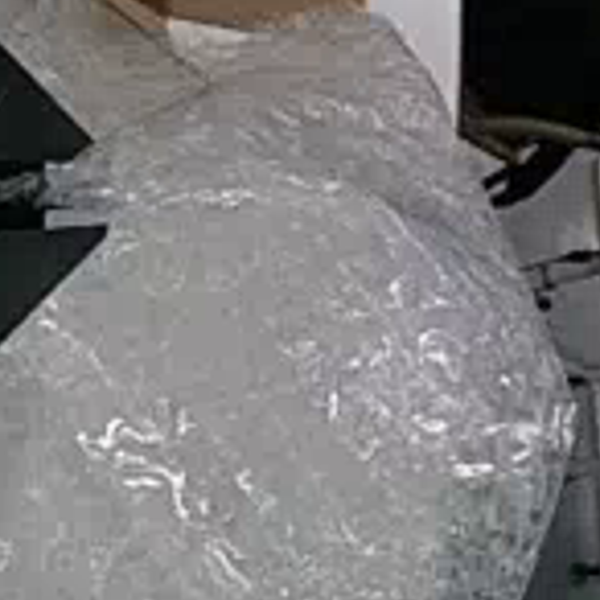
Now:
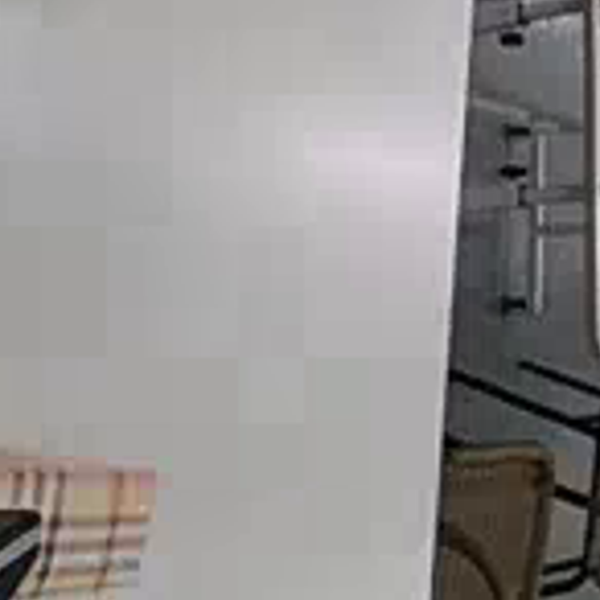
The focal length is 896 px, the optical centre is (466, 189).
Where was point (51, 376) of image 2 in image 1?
out of view
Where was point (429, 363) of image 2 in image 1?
out of view
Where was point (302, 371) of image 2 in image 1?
out of view
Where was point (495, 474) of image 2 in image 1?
out of view
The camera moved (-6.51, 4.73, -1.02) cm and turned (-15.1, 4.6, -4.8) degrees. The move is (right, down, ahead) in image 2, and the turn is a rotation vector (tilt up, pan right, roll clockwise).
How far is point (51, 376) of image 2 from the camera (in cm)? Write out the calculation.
In image 1: out of view, so can't triangulate
Depth ≈ 33.9 cm
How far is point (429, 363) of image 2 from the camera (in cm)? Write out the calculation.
In image 1: out of view, so can't triangulate
Depth ≈ 56.6 cm
